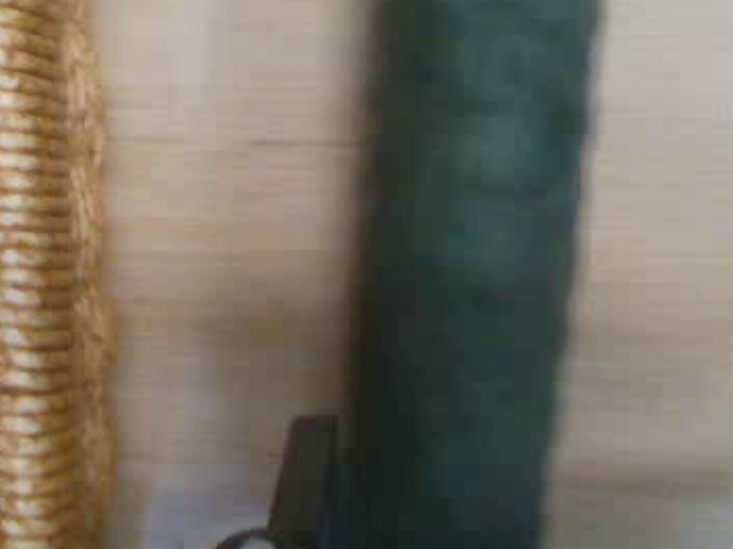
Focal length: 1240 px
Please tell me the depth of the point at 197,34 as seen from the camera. I'd estimate 241 millimetres.
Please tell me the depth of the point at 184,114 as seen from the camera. I'd estimate 243 millimetres.
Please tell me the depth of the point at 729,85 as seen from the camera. I'd estimate 220 millimetres.
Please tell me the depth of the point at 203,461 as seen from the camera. I'd estimate 246 millimetres.
